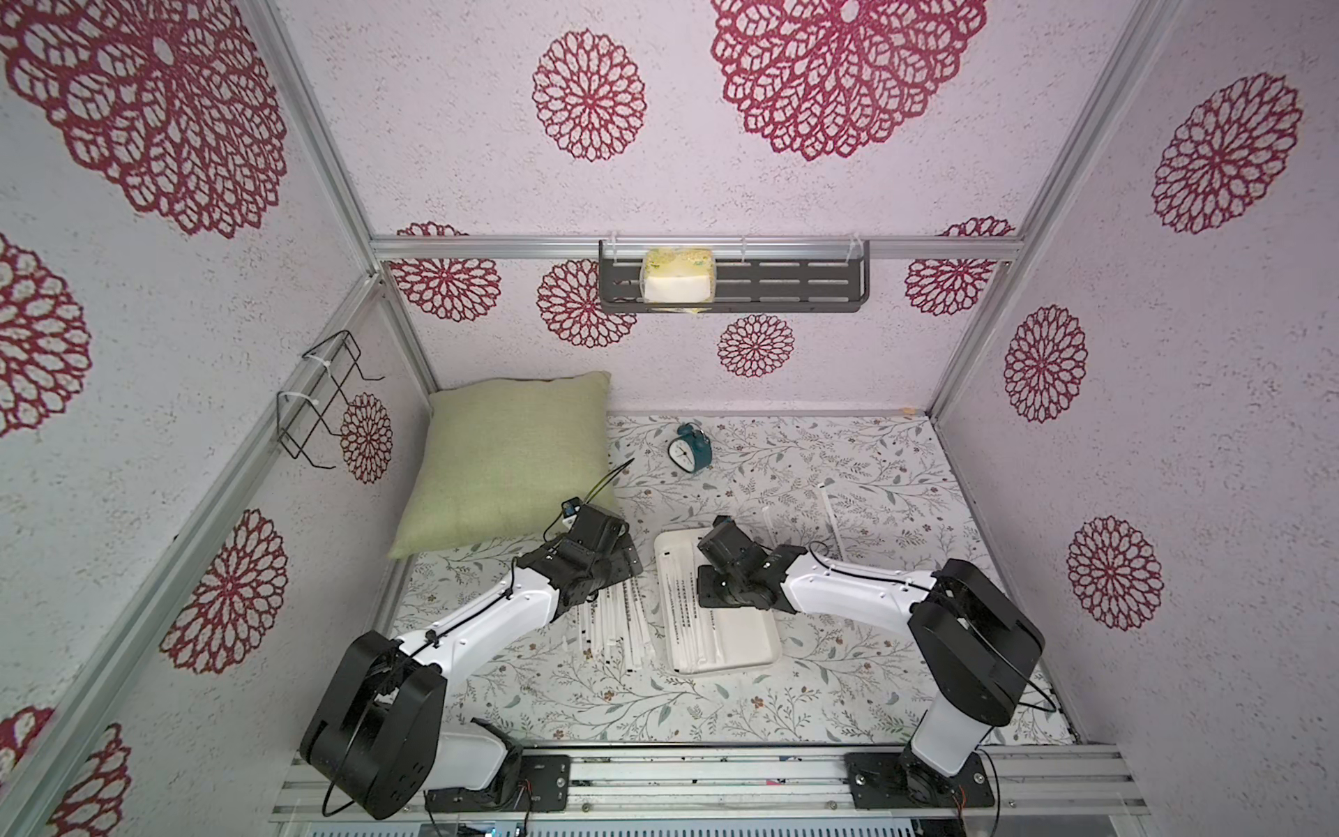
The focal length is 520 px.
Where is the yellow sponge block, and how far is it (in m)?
(679, 277), 0.922 m
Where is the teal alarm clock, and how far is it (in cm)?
(691, 448), 108.1 cm
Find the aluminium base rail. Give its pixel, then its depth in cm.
(1037, 782), 77.2 cm
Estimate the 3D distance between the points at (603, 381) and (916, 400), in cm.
75.6
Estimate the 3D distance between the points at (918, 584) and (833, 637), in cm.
43.0
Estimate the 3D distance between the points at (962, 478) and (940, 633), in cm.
84.3
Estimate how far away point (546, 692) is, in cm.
83.9
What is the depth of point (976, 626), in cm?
51.7
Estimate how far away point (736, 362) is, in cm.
119.2
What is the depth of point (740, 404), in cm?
127.4
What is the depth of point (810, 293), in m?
0.955
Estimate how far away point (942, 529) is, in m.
1.039
